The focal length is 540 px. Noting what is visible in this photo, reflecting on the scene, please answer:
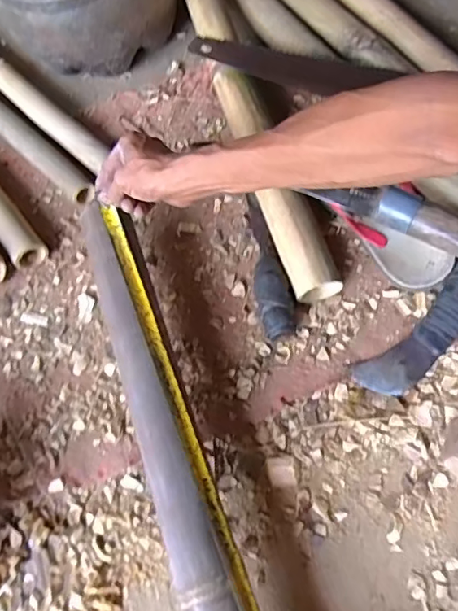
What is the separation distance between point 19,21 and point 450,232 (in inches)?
22.09

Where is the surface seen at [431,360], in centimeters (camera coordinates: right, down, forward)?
(19.4, 5.0, 51.8)

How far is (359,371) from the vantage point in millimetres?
528

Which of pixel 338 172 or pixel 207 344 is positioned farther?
pixel 207 344

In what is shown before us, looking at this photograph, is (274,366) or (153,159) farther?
(274,366)

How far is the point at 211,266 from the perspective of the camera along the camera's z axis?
0.594 metres

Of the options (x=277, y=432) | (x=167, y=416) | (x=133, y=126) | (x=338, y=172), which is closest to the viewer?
(x=338, y=172)

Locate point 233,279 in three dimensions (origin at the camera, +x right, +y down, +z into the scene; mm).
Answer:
(5, -30, 583)

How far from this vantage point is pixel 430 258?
54.5cm

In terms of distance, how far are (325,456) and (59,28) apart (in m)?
0.568

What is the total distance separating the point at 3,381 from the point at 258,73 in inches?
17.07

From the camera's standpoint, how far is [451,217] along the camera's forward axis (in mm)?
494

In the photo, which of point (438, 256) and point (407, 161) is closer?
point (407, 161)

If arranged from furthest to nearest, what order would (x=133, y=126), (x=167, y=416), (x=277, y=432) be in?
(x=133, y=126) > (x=277, y=432) > (x=167, y=416)

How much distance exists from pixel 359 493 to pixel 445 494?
73 mm

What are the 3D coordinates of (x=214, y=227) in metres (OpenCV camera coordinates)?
(-0.017, -0.091, 0.610)

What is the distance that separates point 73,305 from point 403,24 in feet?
1.709

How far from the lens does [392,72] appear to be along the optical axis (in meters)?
0.580

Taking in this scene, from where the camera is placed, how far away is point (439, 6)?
2.260 feet

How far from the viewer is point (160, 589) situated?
0.499 metres

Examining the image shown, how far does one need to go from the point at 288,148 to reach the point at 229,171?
0.064 meters

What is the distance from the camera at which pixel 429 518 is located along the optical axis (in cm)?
48.7

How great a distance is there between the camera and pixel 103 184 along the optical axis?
1.764 feet
